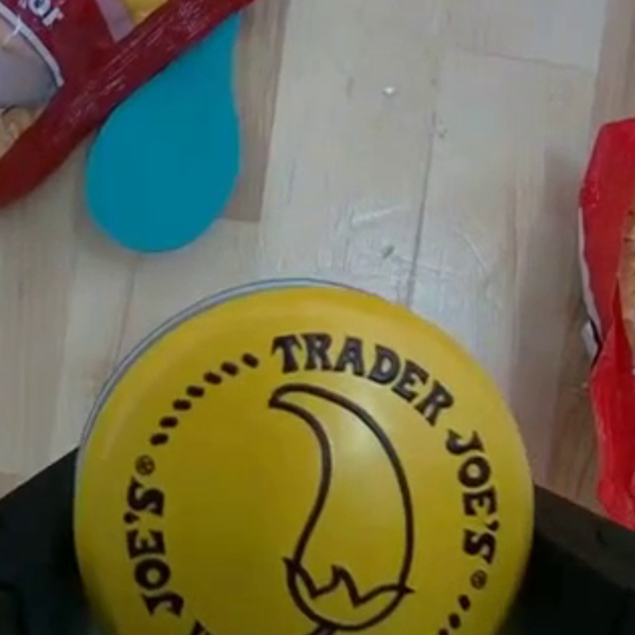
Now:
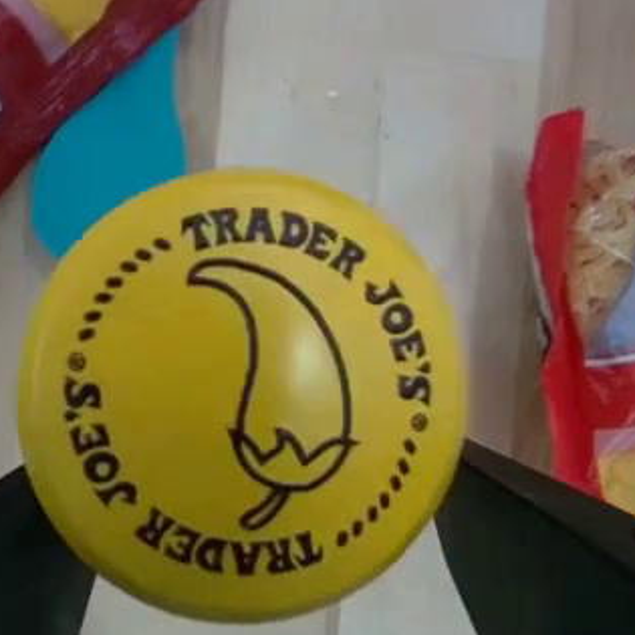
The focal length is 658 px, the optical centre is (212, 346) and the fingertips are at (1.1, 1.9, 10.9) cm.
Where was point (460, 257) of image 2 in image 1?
[508, 258]
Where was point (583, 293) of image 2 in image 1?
out of view
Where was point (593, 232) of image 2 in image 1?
out of view
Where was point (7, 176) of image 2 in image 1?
[62, 152]
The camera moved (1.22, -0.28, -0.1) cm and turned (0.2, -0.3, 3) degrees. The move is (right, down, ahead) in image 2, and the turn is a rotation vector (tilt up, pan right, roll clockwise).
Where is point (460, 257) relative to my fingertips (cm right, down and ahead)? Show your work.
Same point in image 1: (508, 258)
Lens distortion: small
Without the rotation = (508, 258) rotated by (-0.2, 0.3, -3) degrees = (507, 245)
Parallax in x = 507 - 460 = 47 px
Pixels from centre = 507 - 212 = 295 px
Depth = (focal length * move right - pixels from centre * move ahead) / parallax = (658 * 1.22 - 295 * (-0.1)) / 47 = (802.76 - (-29.5)) / 47 = 832.26 / 47 = 17.7 cm
Right of the camera = (x - centre x) * depth / focal length = (460 - 212) * 17.7 / 658 = 6.7 cm
Down from the camera = (y - centre y) * depth / focal length = (257 - 346) * 17.7 / 658 = -2.4 cm
From the fingertips = (right, down, depth) - fingertips = (6.7, -2.4, 17.7) - (1.1, 1.9, 10.9) = (5.6, -4.3, 6.8) cm
Would closing now pinch that exact spot? no
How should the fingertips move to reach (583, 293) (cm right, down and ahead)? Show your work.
Same point in image 1: out of view, so can't triangulate
Estimated depth ≈ 15.5 cm
Right of the camera = (x - centre x) * depth / focal length = (583 - 212) * 15.5 / 658 = 8.7 cm
Down from the camera = (y - centre y) * depth / focal length = (293 - 346) * 15.5 / 658 = -1.2 cm
From the fingertips = (right, down, depth) - fingertips = (8.7, -1.2, 15.5) - (1.1, 1.9, 10.9) = (7.6, -3.1, 4.6) cm
Would closing now pinch that exact spot? no
